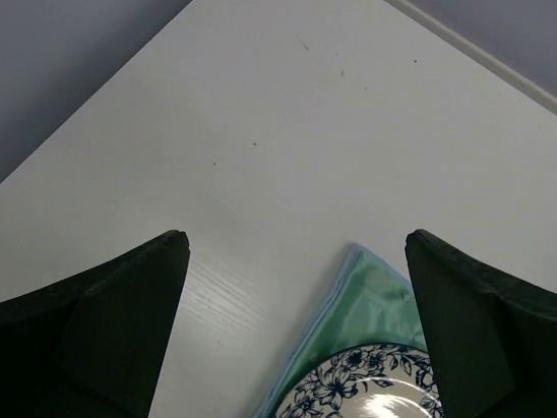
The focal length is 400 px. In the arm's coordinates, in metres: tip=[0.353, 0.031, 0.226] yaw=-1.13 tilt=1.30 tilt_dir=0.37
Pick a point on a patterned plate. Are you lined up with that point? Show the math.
Patterned plate: pixel (374, 386)
Spot straight below the gripper: (244, 308)
Gap right in the picture: about 0.111 m
Gap up in the picture: about -0.061 m
Picture right, in the arm's axes = (cos(yaw), sin(yaw)) = (cos(-1.13), sin(-1.13)) = (0.427, -0.904)
Picture up, in the arm's axes = (-sin(yaw), cos(yaw)) = (0.904, 0.427)
Move = gap right * picture right + gap up * picture up = 0.111 * (0.427, -0.904) + (-0.061) * (0.904, 0.427) = (-0.008, -0.126) m
Target = tip + move = (0.353, 0.031) + (-0.008, -0.126) = (0.345, -0.095) m
Length of the move = sqrt((-0.008)^2 + (-0.126)^2) = 0.126 m
Lined up (within 0.02 m)? 0.126 >= 0.02, so no
